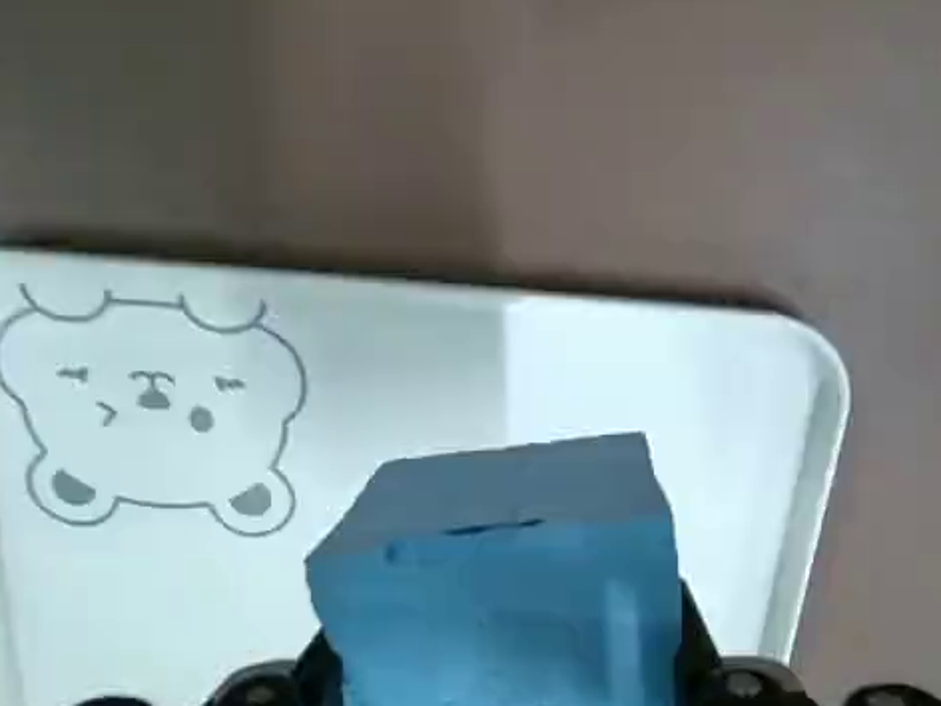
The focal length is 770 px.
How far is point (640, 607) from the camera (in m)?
0.121
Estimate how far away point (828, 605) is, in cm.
29.9
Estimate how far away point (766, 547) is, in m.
0.288
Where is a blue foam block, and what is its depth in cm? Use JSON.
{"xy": [497, 591], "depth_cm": 12.0}
